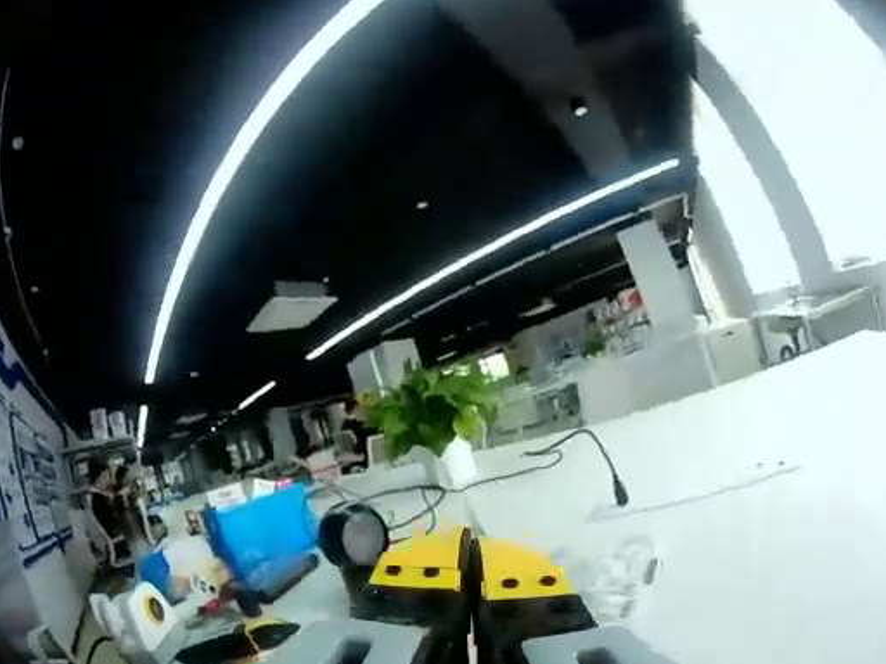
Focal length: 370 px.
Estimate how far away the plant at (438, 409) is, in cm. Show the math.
True size ≈ 31.6 cm
Endpoints: (369, 412), (495, 407)
Apparent size = √((495 - 369)² + (412 - 407)²) = 126 px
Distance from the camera = focal length × true size / apparent size = 370 × 31.6 / 126 = 92.8 cm
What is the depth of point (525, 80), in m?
1.96
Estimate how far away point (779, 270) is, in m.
2.09
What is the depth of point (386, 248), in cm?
364.1
